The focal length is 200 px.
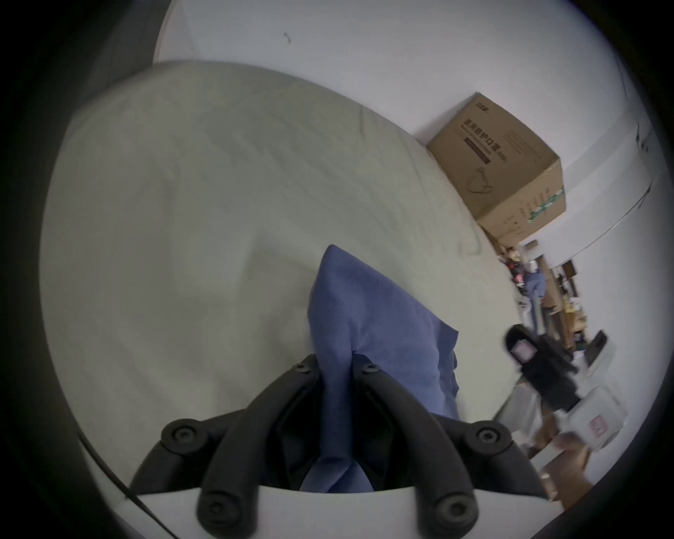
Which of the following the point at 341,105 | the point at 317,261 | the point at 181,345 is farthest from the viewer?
the point at 341,105

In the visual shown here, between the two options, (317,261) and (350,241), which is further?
(350,241)

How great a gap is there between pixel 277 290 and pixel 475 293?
0.427 m

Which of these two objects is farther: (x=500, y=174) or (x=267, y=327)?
(x=500, y=174)

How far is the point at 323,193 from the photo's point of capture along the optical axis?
0.266m

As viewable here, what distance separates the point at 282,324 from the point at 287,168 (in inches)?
8.38

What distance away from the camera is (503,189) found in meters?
0.581

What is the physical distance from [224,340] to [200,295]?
0.042m

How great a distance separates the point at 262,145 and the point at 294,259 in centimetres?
20.0

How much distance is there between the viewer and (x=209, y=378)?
114 mm

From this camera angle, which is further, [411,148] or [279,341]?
[411,148]

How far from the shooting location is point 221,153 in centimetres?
20.7

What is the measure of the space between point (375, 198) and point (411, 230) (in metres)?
0.088

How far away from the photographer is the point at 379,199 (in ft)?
1.093

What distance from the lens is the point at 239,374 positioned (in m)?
0.127

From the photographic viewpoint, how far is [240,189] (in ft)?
0.656

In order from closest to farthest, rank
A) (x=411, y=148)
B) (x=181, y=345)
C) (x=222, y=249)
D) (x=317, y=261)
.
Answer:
(x=181, y=345)
(x=222, y=249)
(x=317, y=261)
(x=411, y=148)

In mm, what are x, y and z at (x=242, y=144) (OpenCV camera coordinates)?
(-140, -185, 233)

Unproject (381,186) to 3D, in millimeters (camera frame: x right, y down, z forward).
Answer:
(86, -163, 361)

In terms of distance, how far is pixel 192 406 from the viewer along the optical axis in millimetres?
98

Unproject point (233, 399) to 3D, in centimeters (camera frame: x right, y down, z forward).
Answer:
(-7.8, 9.8, 11.6)

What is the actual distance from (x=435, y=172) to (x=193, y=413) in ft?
3.037

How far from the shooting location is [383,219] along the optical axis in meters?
0.309
